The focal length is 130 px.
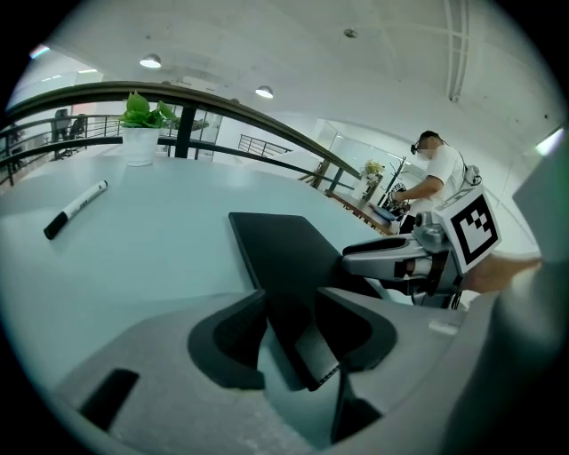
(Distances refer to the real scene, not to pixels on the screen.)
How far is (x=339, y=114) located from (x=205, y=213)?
12.278 feet

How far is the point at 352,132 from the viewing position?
369.2 centimetres

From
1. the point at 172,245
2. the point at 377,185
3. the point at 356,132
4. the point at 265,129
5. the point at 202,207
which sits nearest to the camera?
the point at 172,245

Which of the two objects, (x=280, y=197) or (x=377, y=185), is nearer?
(x=280, y=197)

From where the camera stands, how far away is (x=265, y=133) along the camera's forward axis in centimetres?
485.6

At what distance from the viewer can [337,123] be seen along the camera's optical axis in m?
3.607

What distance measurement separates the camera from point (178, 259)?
113 mm

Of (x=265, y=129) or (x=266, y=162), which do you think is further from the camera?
(x=266, y=162)

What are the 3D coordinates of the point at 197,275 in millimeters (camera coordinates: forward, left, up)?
(110, 87, -49)

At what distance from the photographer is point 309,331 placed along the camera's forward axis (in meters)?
0.094

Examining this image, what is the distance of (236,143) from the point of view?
20.006 ft

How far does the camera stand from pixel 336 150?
4.583 m

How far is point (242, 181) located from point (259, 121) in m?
0.466

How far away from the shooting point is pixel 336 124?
3716 mm

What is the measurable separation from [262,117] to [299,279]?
0.779 metres

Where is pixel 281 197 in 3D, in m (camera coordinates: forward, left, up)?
(0.384, 0.021, 0.079)

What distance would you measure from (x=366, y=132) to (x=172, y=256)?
4.814 metres

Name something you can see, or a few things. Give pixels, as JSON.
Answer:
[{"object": "person", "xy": [439, 173]}]
